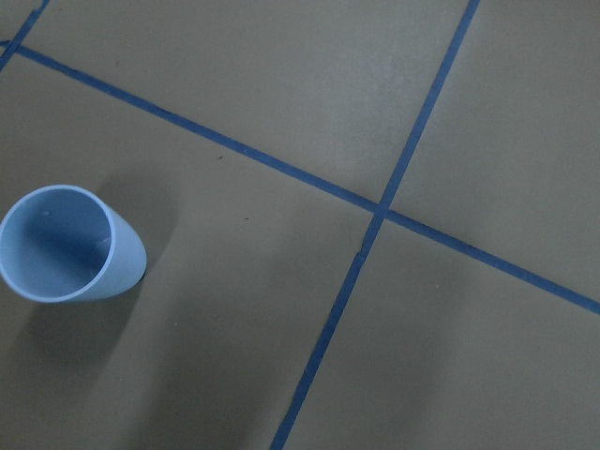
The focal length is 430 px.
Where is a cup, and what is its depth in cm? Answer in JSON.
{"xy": [67, 248], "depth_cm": 35.9}
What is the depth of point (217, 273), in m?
0.387
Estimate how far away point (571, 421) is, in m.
0.367
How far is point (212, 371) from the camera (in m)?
0.369
